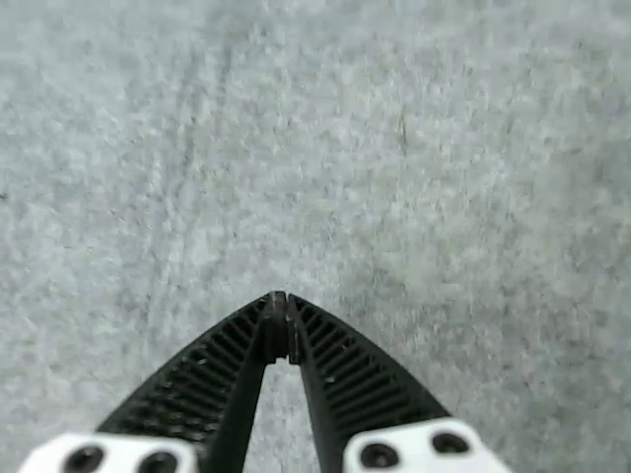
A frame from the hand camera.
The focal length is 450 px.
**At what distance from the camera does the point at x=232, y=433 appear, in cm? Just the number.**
8.8

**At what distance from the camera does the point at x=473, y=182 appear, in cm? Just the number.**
18.3

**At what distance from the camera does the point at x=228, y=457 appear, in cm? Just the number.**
8.5

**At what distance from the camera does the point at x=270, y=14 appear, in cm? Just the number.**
21.2

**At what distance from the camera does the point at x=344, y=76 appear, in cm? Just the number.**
20.1

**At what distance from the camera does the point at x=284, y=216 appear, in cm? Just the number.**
19.2

